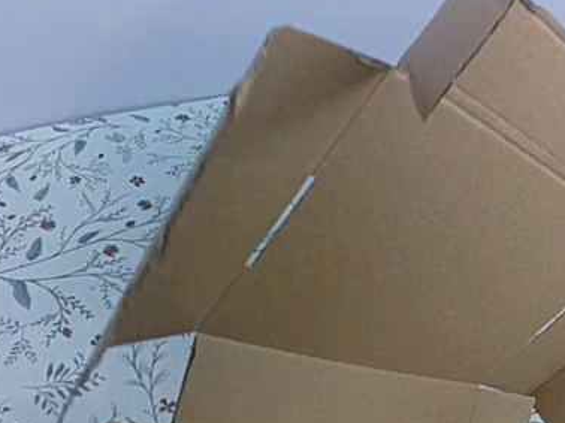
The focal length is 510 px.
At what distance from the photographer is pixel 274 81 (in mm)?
172

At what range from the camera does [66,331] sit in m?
0.400

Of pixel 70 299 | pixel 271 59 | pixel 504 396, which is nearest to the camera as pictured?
pixel 271 59

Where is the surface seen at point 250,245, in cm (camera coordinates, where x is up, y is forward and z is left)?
(-1.5, 22.0, 1.4)

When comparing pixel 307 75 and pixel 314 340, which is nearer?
pixel 307 75

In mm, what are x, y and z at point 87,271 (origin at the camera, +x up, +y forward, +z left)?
(-56, 451, 182)

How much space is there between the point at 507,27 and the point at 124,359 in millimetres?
364

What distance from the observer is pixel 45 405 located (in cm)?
34.6

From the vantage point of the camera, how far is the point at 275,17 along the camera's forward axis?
0.687m

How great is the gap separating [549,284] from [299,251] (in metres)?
0.173

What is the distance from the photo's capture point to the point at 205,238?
20.8 cm

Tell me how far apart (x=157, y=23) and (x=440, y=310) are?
1.615ft

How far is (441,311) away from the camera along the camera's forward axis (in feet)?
0.924

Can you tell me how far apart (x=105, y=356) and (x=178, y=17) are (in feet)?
1.381

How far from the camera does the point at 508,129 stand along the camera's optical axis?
21.2cm

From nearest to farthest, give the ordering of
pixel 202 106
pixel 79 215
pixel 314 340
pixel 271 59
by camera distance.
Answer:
pixel 271 59 → pixel 314 340 → pixel 79 215 → pixel 202 106

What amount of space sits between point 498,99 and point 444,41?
4.6 cm

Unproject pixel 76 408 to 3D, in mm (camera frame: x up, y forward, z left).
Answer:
(-152, 353, 159)

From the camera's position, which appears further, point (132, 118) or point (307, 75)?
point (132, 118)

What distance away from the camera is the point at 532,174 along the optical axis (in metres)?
0.233

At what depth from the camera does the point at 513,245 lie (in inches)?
10.27

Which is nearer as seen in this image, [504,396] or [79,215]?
[504,396]

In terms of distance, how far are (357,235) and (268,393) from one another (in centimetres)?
10.4
